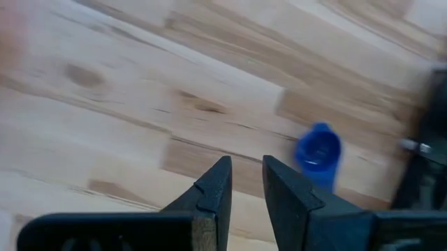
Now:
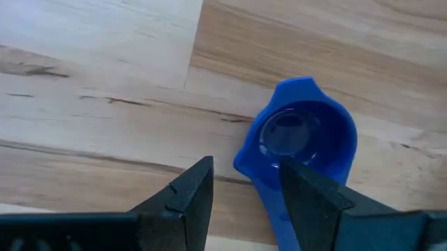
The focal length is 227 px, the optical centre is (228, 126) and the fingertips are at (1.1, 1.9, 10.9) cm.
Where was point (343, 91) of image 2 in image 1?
[340, 131]
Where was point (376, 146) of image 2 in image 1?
[352, 157]
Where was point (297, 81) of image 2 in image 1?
[319, 123]
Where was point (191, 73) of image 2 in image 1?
[274, 117]
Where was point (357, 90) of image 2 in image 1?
[345, 131]
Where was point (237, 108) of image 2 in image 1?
[290, 133]
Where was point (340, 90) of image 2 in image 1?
[339, 130]
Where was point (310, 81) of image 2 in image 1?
[324, 124]
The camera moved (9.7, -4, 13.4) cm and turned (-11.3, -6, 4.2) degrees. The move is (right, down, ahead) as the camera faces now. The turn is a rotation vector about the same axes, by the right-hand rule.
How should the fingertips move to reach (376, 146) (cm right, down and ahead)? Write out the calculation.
Same point in image 1: (352, 157)
Lens distortion: small
Without the rotation = (352, 157) rotated by (11.3, 6, -4.2) degrees = (385, 102)
Parallax in y = 102 - 146 = -44 px
Pixels from centre = 102 - 126 = -24 px
Depth = (focal length * move down - pixels from centre * move ahead) / parallax = (227 * (-4) - (-24) * 13.4) / (-44) = (-908 - (-321.6)) / (-44) = -586.4 / (-44) = 13.3 cm
Right of the camera = (x - centre x) * depth / focal length = (376 - 228) * 13.3 / 227 = 8.7 cm
Down from the camera = (y - centre y) * depth / focal length = (146 - 126) * 13.3 / 227 = 1.2 cm
Offset = (right, down, depth) - fingertips = (8.7, 1.2, 13.3) - (1.1, 1.9, 10.9) = (7.6, -0.7, 2.4) cm
Between the fingers? no
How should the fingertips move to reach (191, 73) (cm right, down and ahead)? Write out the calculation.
Same point in image 1: (274, 117)
Lens distortion: small
Without the rotation = (274, 117) rotated by (11.3, 6, -4.2) degrees = (299, 66)
Parallax in x = 299 - 191 = 108 px
Pixels from centre = 299 - 228 = 71 px
Depth = (focal length * move right - pixels from centre * move ahead) / parallax = (227 * 9.7 - 71 * 13.4) / 108 = (2201.9 - 951.4) / 108 = 1250.5 / 108 = 11.6 cm
Right of the camera = (x - centre x) * depth / focal length = (191 - 228) * 11.6 / 227 = -1.9 cm
Down from the camera = (y - centre y) * depth / focal length = (73 - 126) * 11.6 / 227 = -2.7 cm
Offset = (right, down, depth) - fingertips = (-1.9, -2.7, 11.6) - (1.1, 1.9, 10.9) = (-3.0, -4.6, 0.7) cm
Between the fingers? no
